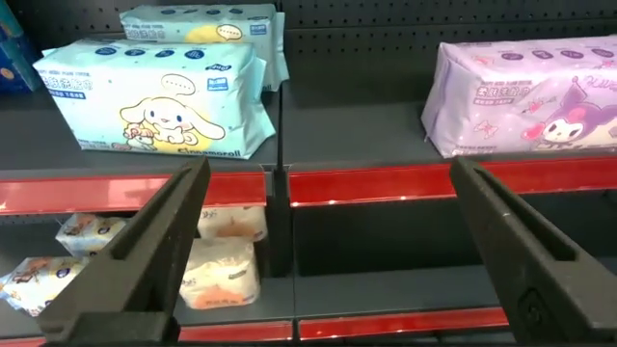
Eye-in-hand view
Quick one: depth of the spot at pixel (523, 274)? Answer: Roughly 0.085 m
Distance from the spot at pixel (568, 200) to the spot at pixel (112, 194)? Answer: Roughly 1.042 m
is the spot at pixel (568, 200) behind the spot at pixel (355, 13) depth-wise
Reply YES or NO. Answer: YES
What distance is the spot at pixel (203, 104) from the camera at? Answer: Roughly 0.304 m
